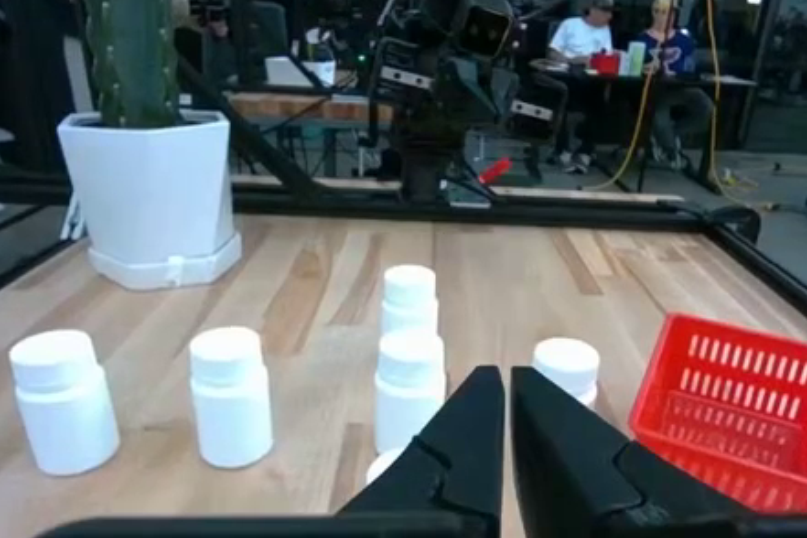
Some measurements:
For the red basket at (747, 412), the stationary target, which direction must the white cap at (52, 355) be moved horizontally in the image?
Right
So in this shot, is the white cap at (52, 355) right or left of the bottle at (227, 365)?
Left
